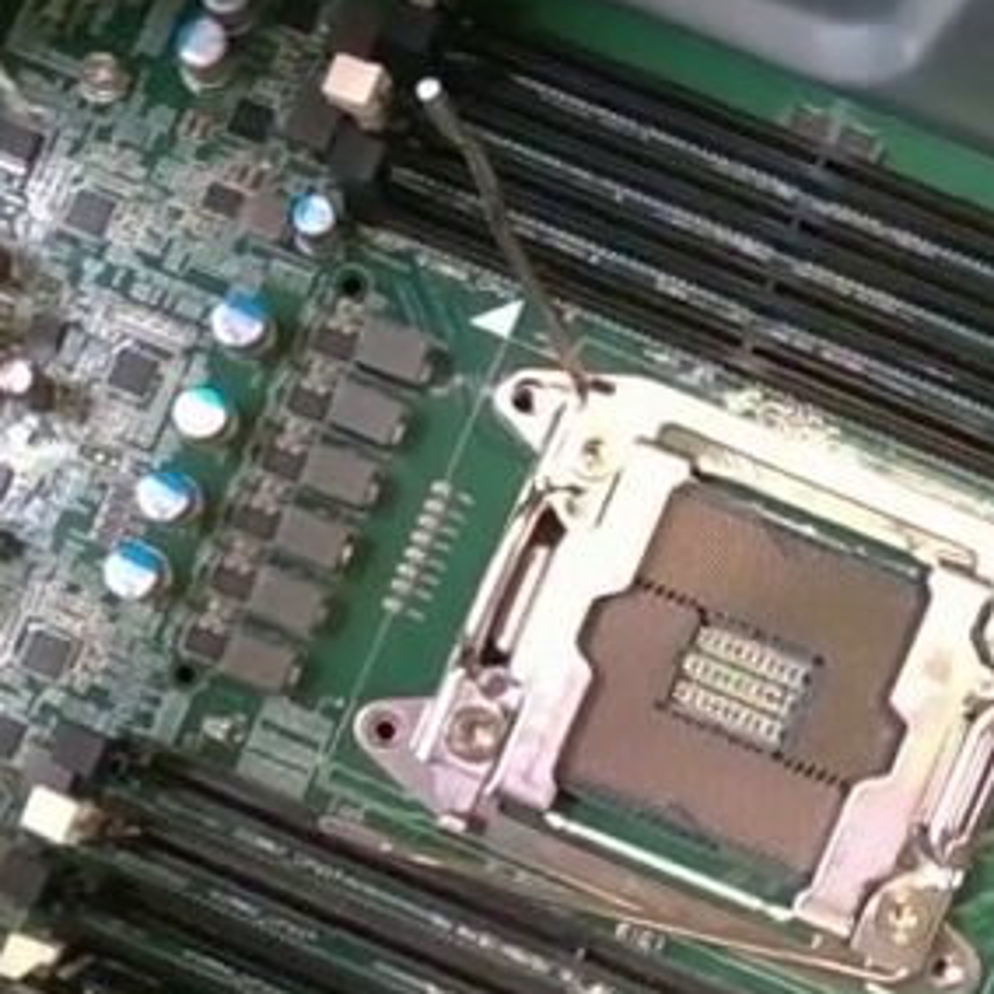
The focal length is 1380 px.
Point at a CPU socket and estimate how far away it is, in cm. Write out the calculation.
Location: (747, 656)
Edges: (630, 921), (843, 445)
Size in the image = √((843 - 630)² + (921 - 445)²) = 521 px
True size ≈ 8.1 cm
Distance = focal length × true size / size in the image = 1380 × 8.1 / 521 = 21.5 cm
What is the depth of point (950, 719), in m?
0.207
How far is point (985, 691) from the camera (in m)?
0.210
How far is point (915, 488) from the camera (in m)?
0.213
